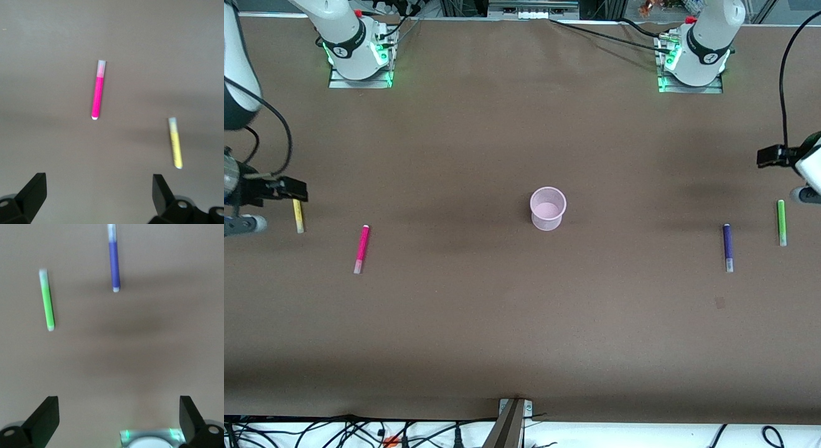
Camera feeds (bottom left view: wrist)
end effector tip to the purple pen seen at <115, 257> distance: 0.308m
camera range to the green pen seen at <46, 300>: 0.444m
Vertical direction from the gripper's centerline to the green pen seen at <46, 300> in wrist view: Up
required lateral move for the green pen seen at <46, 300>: Left
